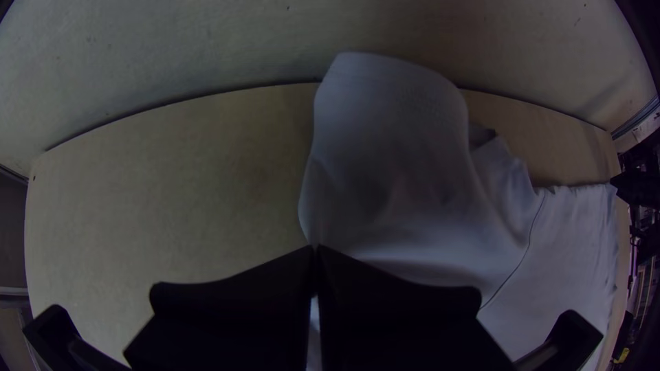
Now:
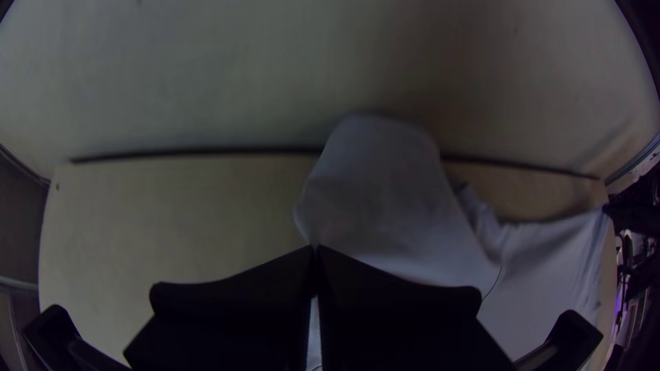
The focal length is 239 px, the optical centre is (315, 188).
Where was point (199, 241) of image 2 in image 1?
[147, 197]
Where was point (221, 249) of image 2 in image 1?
[169, 203]
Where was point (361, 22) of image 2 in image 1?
out of view
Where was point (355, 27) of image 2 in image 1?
out of view
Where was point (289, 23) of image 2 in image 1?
out of view
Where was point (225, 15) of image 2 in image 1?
out of view
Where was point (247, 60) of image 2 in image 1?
out of view
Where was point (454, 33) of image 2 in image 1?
out of view
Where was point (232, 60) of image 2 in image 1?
out of view
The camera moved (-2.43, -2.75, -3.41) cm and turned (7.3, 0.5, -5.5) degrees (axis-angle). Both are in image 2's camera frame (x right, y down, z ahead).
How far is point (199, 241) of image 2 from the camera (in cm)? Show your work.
Same point in image 1: (147, 197)
Lens distortion: too large to triangulate
Depth by eye ≈ 15.7 cm
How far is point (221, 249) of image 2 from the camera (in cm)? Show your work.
Same point in image 1: (169, 203)
Lens distortion: too large to triangulate
Depth by eye ≈ 15.7 cm
